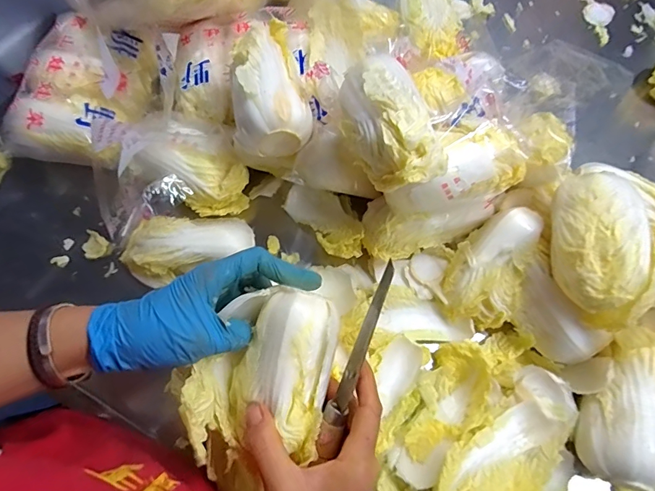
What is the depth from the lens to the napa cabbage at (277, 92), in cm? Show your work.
Opposite edges: (266, 20), (276, 166)
Actual size across the view ≈ 14.9 cm
Size in pixels = √((276 - 266)² + (166 - 20)²) = 146 px
Focal length ≈ 410 px
Distance = focal length × actual size / size in pixels = 410 × 14.9 / 146 = 41.8 cm
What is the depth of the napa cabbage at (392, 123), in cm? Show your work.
Opposite edges: (357, 63), (416, 184)
Actual size across the view ≈ 11.0 cm
Size in pixels = √((416 - 357)² + (184 - 63)²) = 135 px
Distance = focal length × actual size / size in pixels = 410 × 11.0 / 135 = 33.4 cm
